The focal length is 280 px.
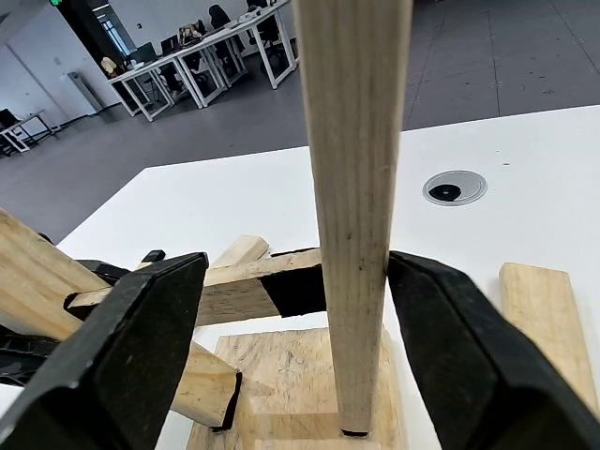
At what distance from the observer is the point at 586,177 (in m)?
0.261

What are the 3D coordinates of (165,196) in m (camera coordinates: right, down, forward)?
(-0.261, -0.092, 0.565)

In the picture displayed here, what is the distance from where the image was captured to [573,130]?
306mm

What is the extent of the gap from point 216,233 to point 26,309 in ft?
0.963

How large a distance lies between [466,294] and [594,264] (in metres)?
0.230

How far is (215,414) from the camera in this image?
0.587ft

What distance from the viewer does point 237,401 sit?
0.202 metres

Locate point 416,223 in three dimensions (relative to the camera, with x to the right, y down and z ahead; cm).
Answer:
(12.3, -2.0, 29.4)

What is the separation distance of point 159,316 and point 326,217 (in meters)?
0.049

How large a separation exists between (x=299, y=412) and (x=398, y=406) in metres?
0.062

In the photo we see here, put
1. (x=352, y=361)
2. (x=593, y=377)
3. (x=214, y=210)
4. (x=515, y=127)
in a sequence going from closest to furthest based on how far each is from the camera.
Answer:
(x=352, y=361) < (x=593, y=377) < (x=515, y=127) < (x=214, y=210)

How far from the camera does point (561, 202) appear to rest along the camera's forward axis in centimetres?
25.2

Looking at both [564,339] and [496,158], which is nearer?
[564,339]

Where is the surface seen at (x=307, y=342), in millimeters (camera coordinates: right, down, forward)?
(8, 76, 217)

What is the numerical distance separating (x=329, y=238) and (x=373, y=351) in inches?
2.19

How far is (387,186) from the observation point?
0.066m

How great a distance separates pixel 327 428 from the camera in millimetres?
172

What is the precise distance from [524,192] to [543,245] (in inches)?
2.71

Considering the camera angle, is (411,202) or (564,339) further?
(411,202)

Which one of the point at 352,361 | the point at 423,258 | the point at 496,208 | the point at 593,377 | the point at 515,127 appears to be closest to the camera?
the point at 423,258

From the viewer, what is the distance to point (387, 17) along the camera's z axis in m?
0.048

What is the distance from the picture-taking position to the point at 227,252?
33.4 centimetres

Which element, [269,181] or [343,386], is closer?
[343,386]
